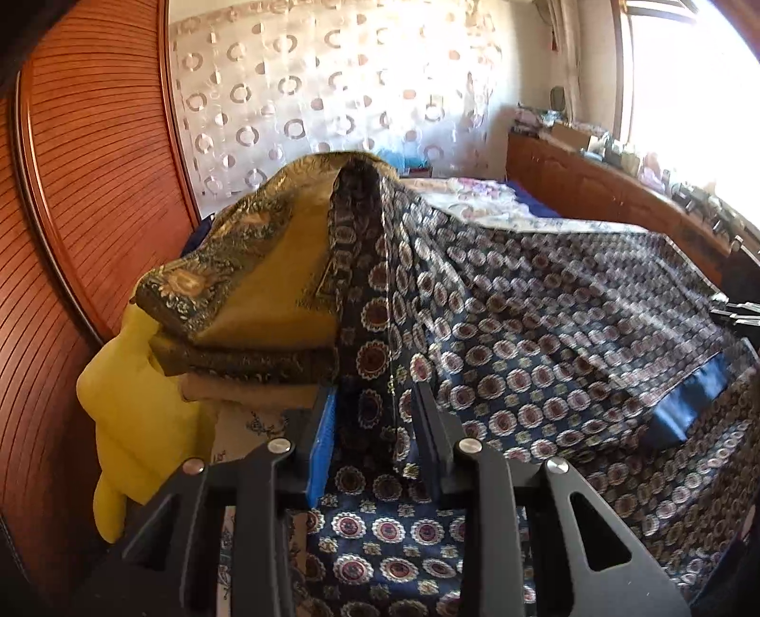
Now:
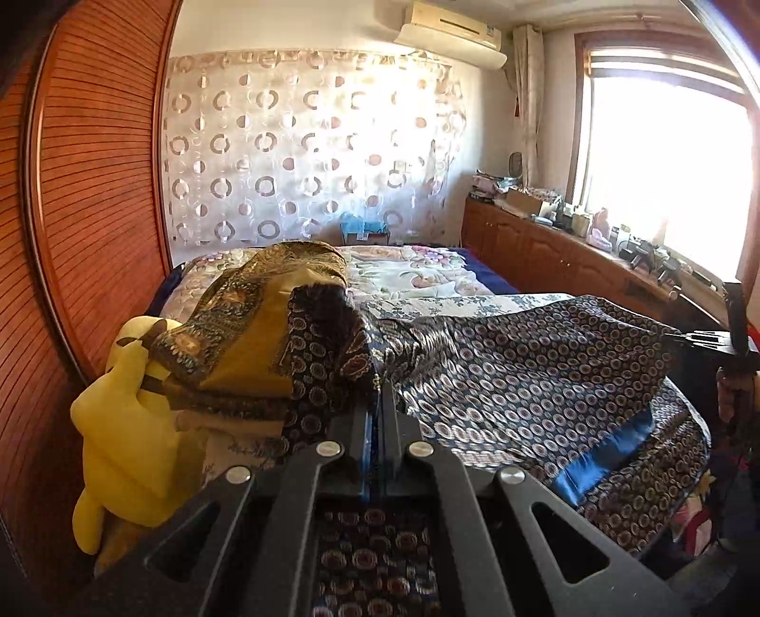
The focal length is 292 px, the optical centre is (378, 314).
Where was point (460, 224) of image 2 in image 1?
[504, 160]
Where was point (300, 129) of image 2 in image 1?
[325, 69]
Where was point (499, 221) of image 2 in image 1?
[546, 155]
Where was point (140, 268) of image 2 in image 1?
[164, 224]
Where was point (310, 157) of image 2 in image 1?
[340, 95]
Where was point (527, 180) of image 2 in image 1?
[572, 115]
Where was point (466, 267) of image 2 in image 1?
[517, 200]
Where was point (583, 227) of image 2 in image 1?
[633, 166]
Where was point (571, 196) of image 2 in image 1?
[619, 134]
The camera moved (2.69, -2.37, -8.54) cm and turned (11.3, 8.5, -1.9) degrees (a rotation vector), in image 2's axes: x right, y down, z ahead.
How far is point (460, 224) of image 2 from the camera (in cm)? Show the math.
In image 1: (504, 160)
Lens distortion: too large to triangulate
Depth ≈ 229.9 cm
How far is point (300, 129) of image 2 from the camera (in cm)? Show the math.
In image 1: (325, 69)
Lens distortion: too large to triangulate
Depth ≈ 159.6 cm
